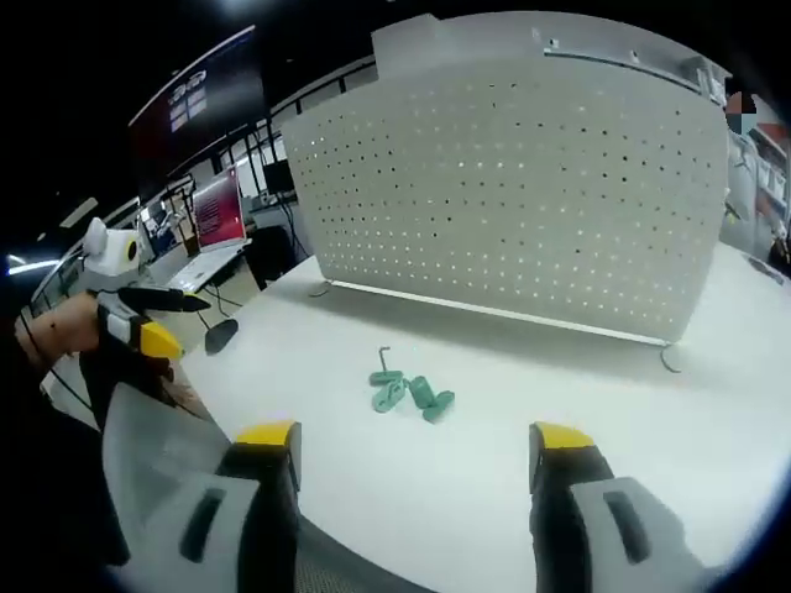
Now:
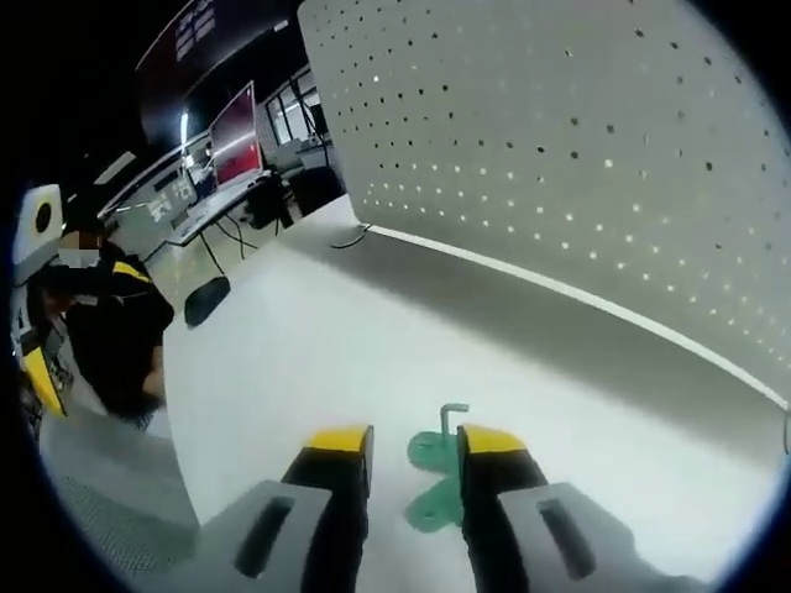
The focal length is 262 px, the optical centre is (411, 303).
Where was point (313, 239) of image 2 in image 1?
[294, 291]
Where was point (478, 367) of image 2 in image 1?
[400, 344]
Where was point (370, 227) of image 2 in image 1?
[332, 282]
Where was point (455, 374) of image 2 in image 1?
[389, 348]
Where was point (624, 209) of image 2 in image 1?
[464, 255]
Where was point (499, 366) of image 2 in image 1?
[411, 342]
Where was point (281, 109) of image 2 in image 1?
[231, 164]
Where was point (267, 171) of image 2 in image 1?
[249, 239]
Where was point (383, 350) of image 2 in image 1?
[352, 344]
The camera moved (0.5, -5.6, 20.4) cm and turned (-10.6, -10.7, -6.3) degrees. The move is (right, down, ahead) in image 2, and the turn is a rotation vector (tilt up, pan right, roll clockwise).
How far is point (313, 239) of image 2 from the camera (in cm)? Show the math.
Match in image 1: (294, 291)
Lens distortion: too large to triangulate
Depth ≈ 40.1 cm
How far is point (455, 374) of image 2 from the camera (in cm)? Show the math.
Match in image 1: (389, 348)
Lens distortion: small
With the camera's turn undone = (389, 348) rotated by (10.6, 10.7, 6.3) degrees = (436, 299)
Disparity in y = 299 − 374 = -75 px
Pixels from centre = 299 − 303 = -4 px
Depth = (focal length × move down − pixels from centre × move ahead) / disparity = (262 × (-5.6) − (-4) × 20.4) / (-75) = (-1467.2 − (-81.6)) / (-75) = -1385.6 / (-75) = 18.5 cm
